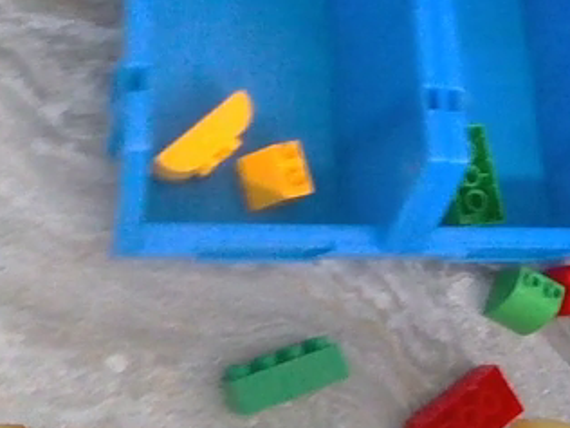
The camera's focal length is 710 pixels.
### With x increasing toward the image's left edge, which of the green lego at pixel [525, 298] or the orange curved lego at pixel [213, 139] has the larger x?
the orange curved lego

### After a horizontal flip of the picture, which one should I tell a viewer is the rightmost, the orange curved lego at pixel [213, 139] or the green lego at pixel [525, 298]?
the orange curved lego

